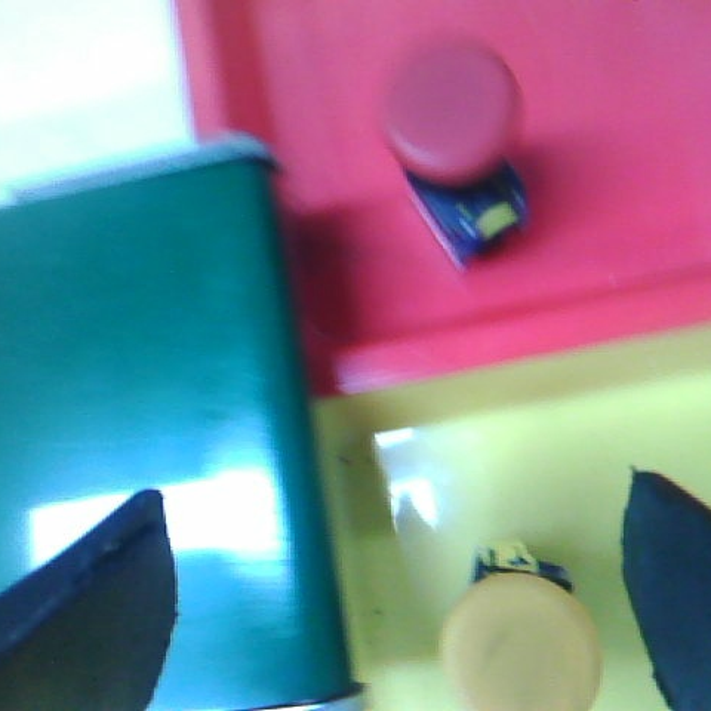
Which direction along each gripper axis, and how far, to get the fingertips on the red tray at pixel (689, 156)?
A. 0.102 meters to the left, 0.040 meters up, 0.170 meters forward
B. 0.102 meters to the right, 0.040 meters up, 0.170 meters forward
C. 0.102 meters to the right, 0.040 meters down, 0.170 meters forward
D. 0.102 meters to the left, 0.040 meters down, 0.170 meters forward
B.
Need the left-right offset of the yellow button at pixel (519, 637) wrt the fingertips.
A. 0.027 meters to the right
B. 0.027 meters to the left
A.
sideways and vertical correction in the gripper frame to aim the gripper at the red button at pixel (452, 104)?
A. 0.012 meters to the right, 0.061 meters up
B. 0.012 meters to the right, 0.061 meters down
A.
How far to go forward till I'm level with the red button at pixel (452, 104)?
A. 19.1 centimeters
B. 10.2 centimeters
B.
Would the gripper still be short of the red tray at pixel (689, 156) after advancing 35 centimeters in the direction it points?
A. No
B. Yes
A.
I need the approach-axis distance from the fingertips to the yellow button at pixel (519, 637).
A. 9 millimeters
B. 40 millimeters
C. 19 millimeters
B.
